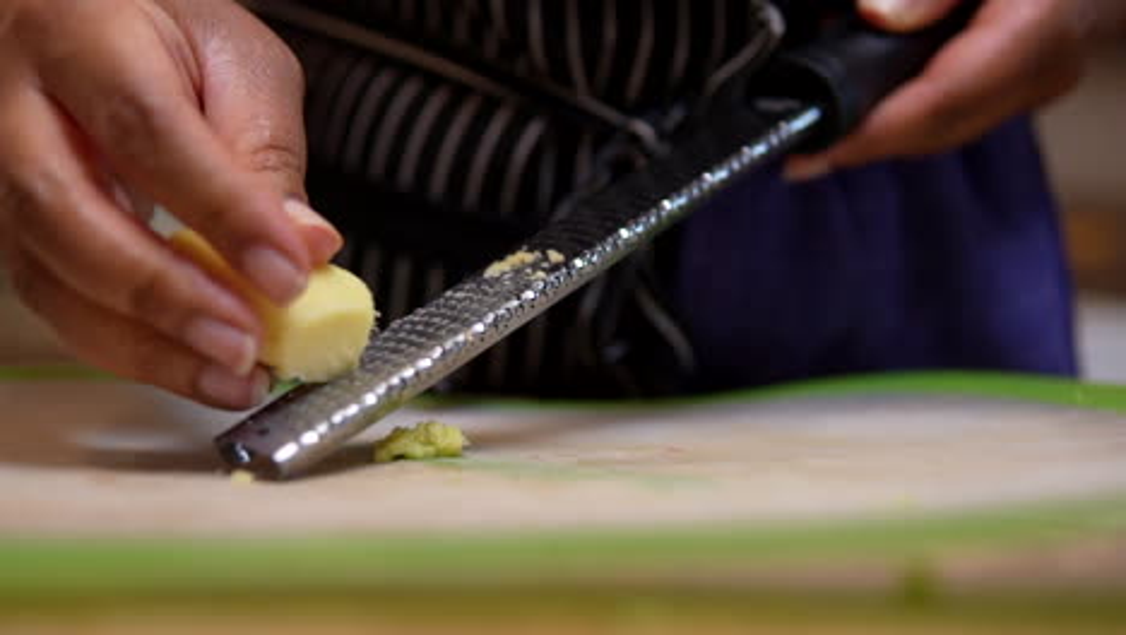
Operator: Looking at the piece of ginger root at (x=301, y=321), how wide is it, in m? Digits only.
Robot: 0.031
Operator: The piece of ginger root at (x=301, y=321): how long, in m? Digits only.
Robot: 0.057
Operator: Taking depth into account, what's the distance between the piece of ginger root at (x=301, y=321) and the metal grater at (x=516, y=292), in m? Digits only.
Robot: 0.072
